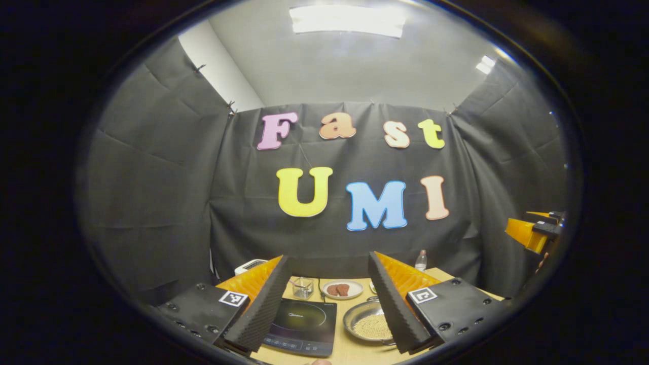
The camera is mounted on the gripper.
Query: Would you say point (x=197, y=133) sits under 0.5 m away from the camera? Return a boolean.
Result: False
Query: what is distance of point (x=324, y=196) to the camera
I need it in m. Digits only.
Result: 0.970
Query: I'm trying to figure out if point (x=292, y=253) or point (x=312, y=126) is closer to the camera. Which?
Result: point (x=292, y=253)
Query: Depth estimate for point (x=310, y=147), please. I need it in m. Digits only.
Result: 1.079
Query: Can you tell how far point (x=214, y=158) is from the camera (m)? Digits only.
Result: 1.033
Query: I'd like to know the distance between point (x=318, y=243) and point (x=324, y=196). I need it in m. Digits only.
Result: 0.322
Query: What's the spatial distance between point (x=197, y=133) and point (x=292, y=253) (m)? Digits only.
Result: 1.161
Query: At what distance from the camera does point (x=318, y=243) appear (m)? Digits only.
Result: 0.906
